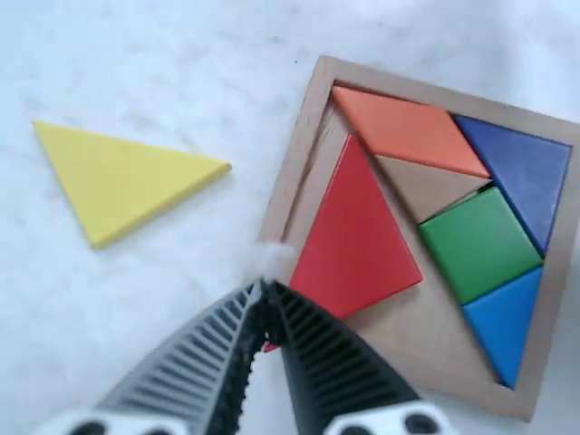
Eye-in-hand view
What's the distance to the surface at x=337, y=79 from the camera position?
Roughly 18 centimetres

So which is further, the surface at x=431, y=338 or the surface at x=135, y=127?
The surface at x=135, y=127

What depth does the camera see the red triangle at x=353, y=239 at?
Roughly 16 centimetres

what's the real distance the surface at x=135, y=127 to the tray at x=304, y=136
Roughly 8 centimetres

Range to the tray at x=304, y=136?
Roughly 18 centimetres

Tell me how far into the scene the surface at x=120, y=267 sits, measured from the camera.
Roughly 18 centimetres

